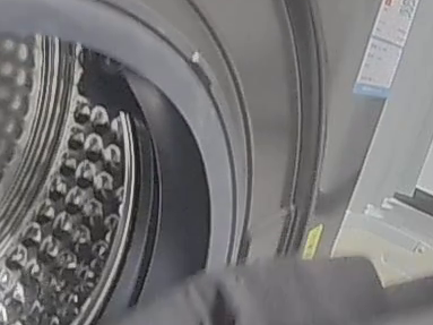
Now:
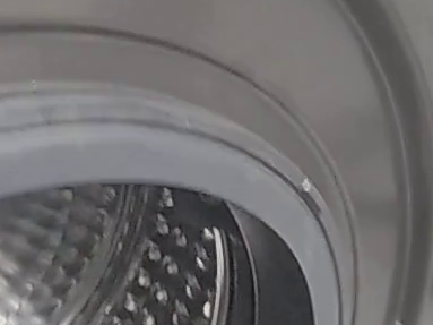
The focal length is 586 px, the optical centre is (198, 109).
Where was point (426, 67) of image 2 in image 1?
out of view
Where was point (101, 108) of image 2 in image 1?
out of view
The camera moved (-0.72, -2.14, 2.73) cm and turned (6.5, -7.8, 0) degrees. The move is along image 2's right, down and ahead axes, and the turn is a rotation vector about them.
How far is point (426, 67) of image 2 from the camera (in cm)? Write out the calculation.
In image 1: out of view, so can't triangulate
Estimated depth: about 24.6 cm
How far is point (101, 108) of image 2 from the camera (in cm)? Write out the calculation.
In image 1: out of view, so can't triangulate
Estimated depth: about 15.1 cm
